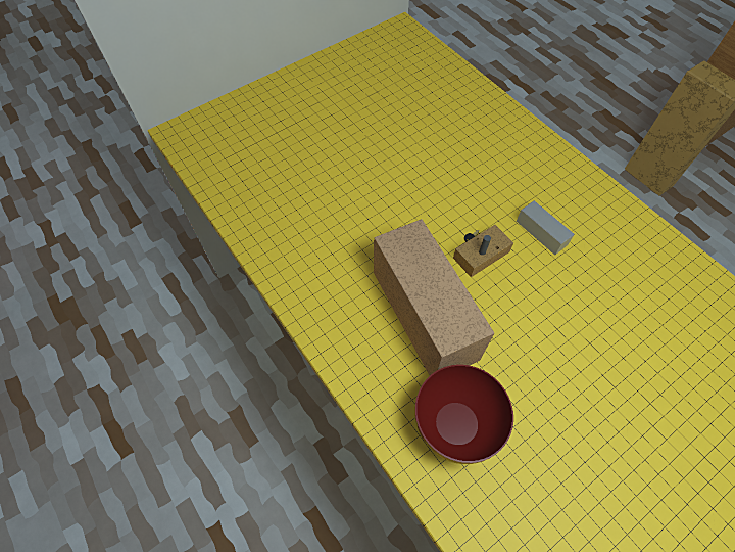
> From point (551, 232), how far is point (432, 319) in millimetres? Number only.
368
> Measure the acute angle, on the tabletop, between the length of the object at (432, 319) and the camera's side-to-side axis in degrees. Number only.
65
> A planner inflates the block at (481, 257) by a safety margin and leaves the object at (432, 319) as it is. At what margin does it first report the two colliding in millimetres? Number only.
67
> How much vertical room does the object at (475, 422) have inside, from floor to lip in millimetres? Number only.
80
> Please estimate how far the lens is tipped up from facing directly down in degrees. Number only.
30
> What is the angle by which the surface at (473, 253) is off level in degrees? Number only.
1
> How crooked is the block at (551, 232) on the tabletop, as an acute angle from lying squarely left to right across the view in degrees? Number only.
52
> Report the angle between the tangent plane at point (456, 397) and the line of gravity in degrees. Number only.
49
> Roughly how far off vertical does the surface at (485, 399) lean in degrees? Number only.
36
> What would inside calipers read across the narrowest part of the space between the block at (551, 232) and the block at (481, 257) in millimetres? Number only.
65
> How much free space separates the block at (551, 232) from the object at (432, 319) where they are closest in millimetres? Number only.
238
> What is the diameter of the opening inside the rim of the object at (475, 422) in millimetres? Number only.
154
